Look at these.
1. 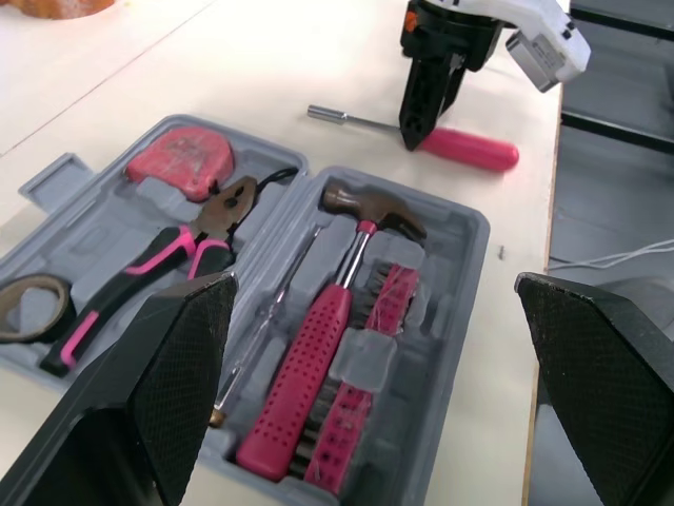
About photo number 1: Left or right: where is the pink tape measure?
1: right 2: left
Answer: 2
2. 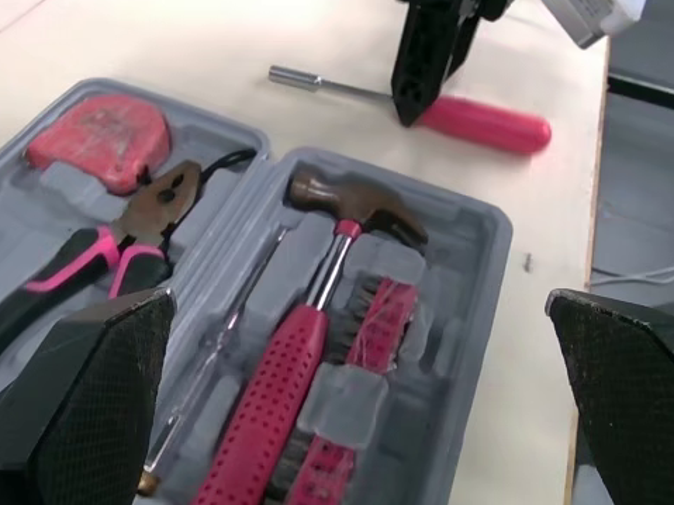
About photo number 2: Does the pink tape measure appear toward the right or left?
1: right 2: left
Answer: 2
